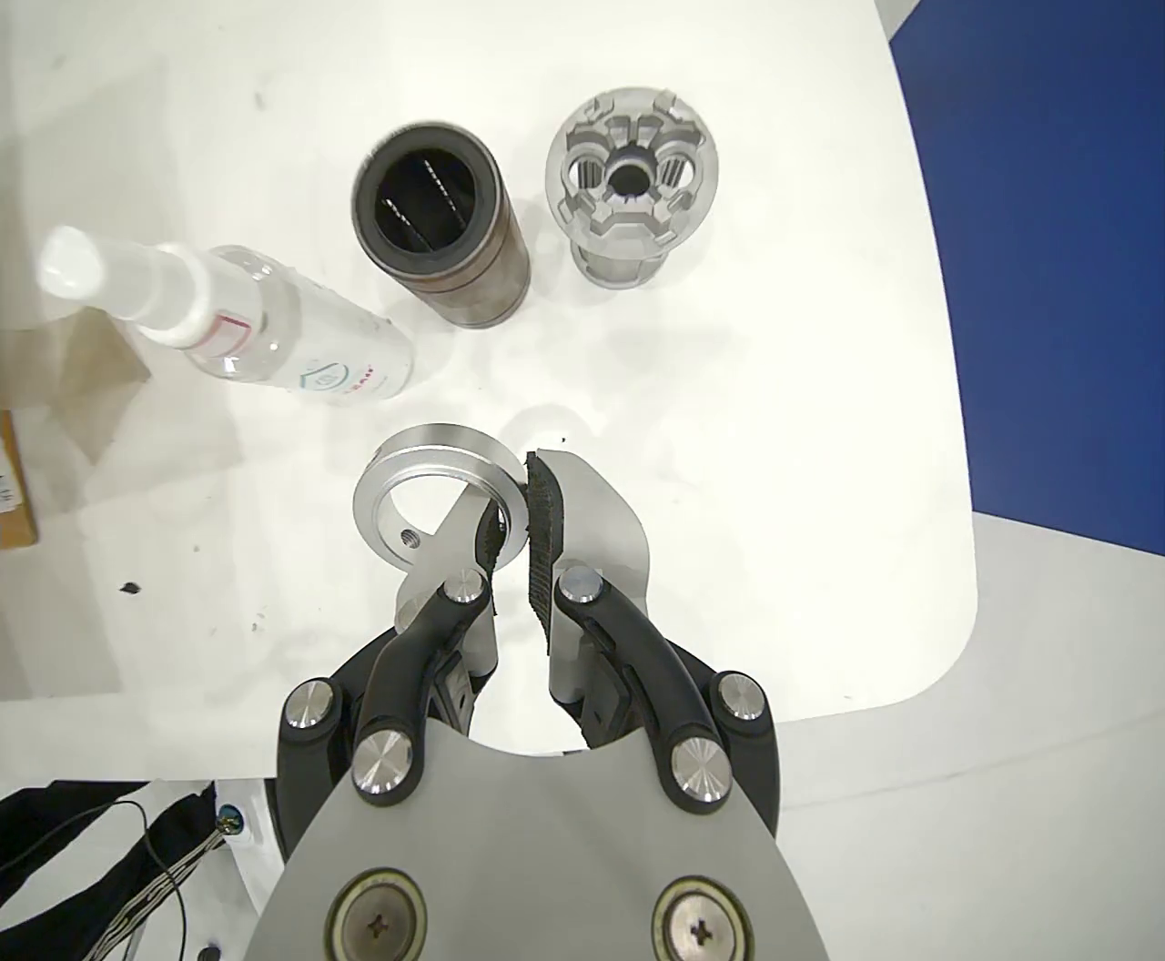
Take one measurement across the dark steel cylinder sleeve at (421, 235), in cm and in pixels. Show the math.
True size ≈ 4.9 cm
Edges: (368, 255), (511, 204)
Size in pixels = sqrt((511 - 368)^2 + (255 - 204)^2) = 152 px
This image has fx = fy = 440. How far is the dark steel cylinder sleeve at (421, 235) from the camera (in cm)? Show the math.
Depth = focal length * true size / size in pixels = 440 * 4.9 / 152 = 14.2 cm
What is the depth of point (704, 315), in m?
0.199
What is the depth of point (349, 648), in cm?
22.8
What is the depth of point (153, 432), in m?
0.226
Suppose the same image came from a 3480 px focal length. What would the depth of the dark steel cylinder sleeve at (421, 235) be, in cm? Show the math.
Depth = focal length * true size / size in pixels = 3480 * 4.9 / 152 = 112.2 cm
